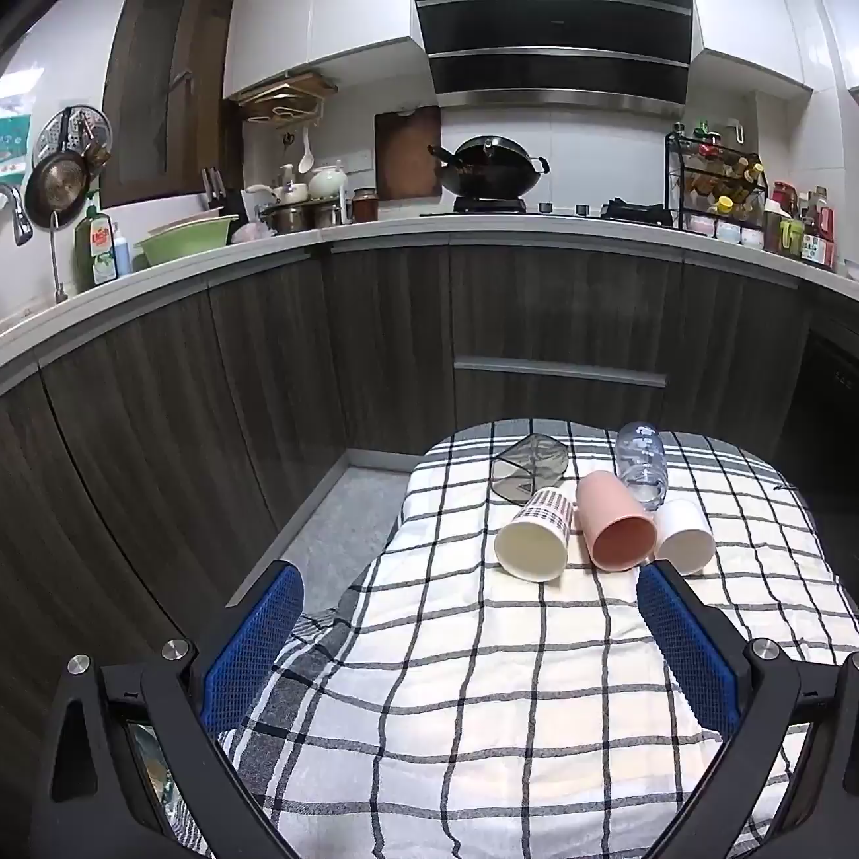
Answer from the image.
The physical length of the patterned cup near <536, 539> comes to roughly 9.7 centimetres.
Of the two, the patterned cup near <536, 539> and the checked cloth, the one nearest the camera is the checked cloth.
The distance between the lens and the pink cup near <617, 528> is 41.4 centimetres.
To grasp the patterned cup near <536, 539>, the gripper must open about 6.9 centimetres.
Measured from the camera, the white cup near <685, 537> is 36.6 centimetres away.
